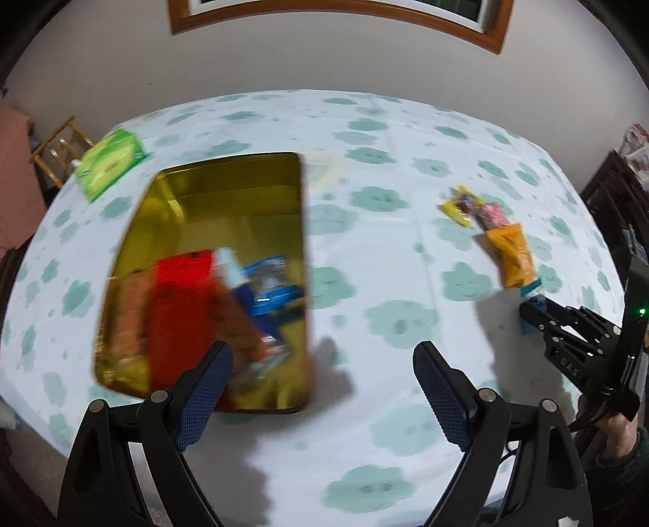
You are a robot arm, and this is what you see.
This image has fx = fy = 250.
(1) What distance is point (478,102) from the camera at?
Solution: 0.760 m
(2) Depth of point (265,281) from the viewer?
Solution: 0.192 m
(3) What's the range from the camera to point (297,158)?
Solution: 0.236 m
